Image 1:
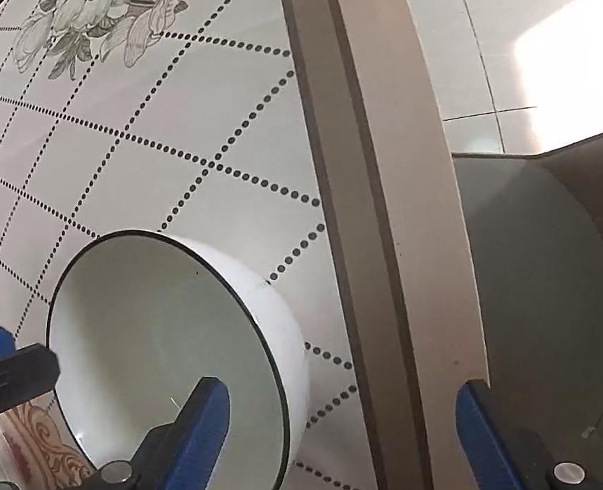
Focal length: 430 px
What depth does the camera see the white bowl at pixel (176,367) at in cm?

18.3

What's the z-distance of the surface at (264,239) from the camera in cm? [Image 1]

18.3

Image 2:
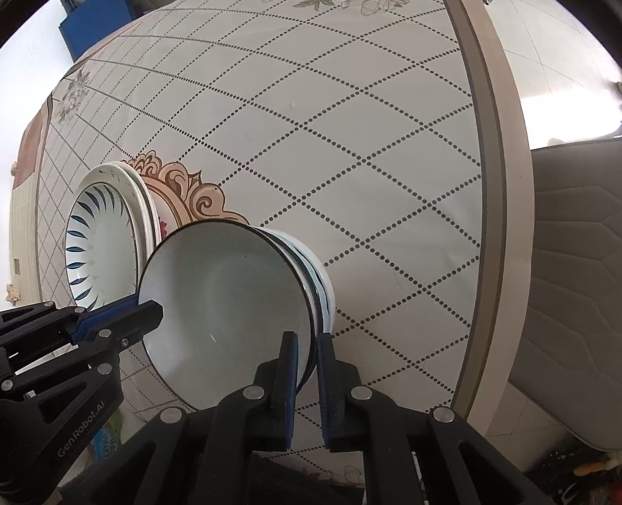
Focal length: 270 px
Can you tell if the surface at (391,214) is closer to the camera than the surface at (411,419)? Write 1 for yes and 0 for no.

0

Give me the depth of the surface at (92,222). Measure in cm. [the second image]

25.7

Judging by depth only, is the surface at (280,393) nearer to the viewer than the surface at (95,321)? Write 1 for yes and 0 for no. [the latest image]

1

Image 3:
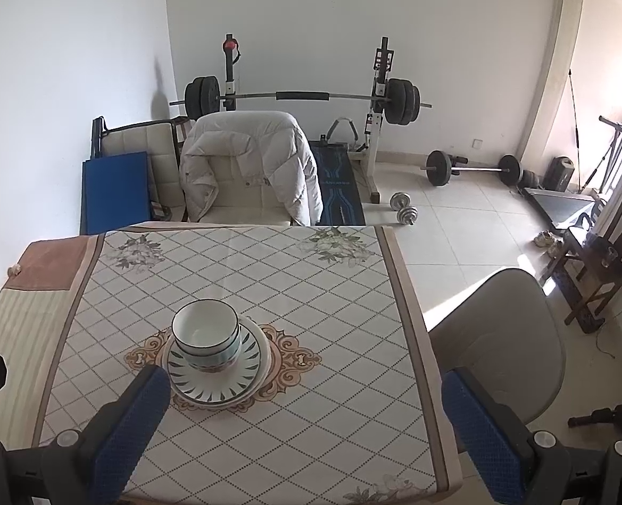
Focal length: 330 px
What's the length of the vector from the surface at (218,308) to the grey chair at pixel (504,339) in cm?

63.0

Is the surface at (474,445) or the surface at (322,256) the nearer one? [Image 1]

surface at (474,445)

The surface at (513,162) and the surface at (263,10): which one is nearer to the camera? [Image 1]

surface at (263,10)

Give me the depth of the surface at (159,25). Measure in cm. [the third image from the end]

20.2

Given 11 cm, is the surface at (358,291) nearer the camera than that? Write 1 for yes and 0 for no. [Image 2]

0

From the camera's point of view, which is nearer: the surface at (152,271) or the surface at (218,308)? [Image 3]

surface at (218,308)

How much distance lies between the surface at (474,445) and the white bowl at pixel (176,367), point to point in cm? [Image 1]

13.4

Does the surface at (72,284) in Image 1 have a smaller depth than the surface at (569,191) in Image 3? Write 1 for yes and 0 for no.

1

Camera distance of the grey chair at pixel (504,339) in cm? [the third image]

65.1

